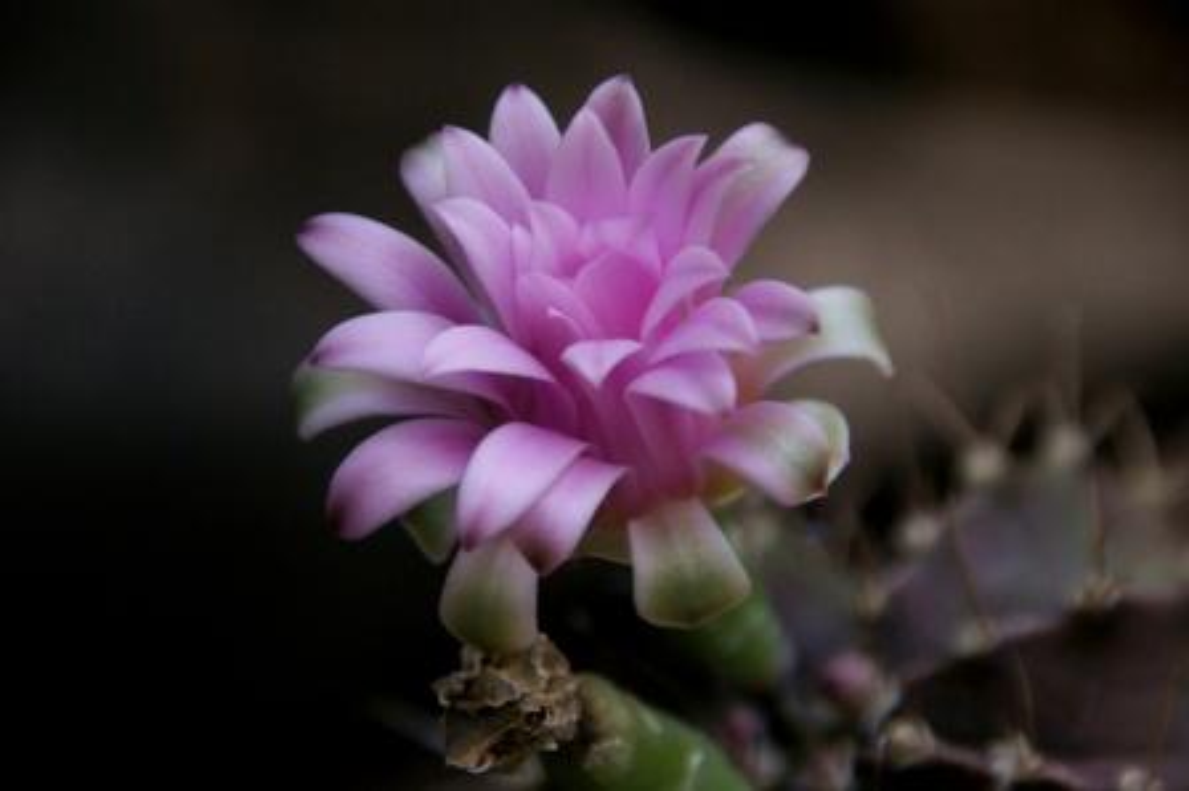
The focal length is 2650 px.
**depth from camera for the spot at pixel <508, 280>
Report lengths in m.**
0.170 m

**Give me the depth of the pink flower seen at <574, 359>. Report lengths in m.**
0.164 m

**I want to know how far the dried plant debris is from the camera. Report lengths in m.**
0.170 m

